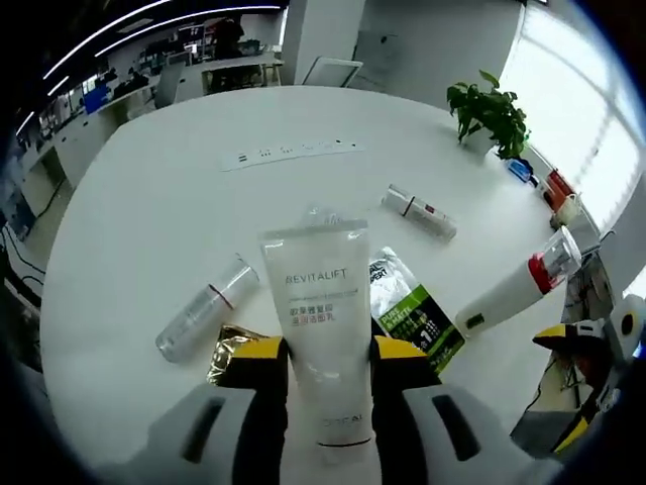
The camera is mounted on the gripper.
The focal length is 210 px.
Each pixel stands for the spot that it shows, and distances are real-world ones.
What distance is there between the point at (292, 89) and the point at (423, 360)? About 93.4 cm apart.
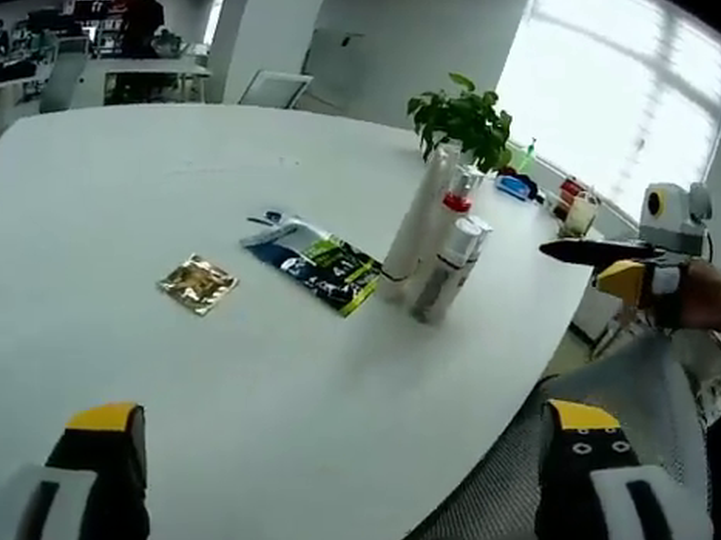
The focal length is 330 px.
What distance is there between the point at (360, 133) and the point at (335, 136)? About 20.0 cm apart.
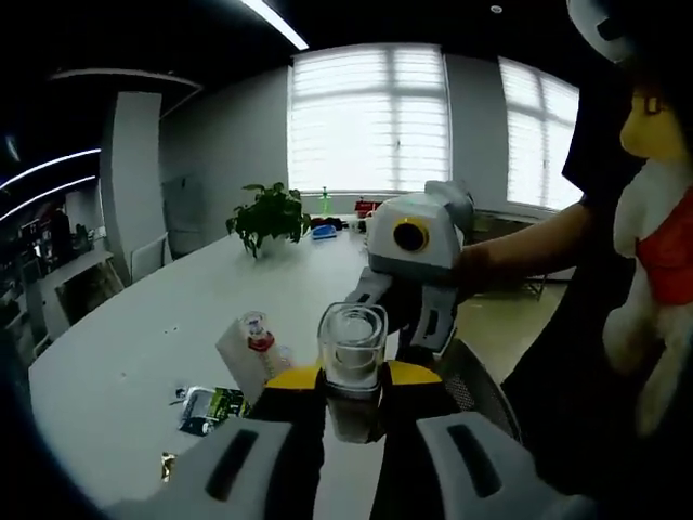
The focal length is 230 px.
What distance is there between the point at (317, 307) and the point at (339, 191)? About 198.2 cm apart.
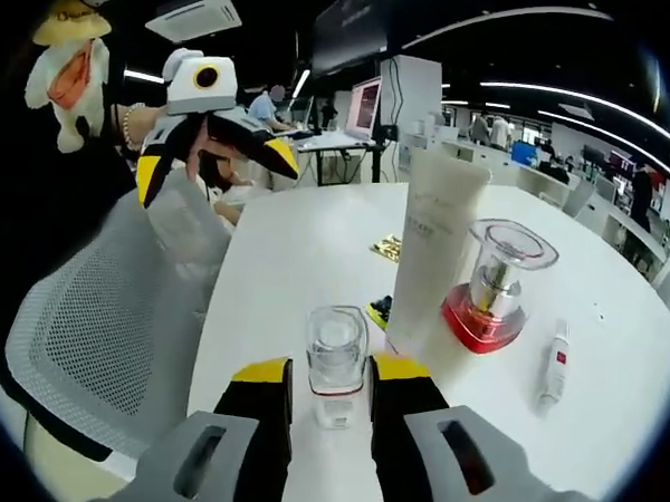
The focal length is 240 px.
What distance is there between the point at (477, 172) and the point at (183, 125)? About 25.3 cm apart.
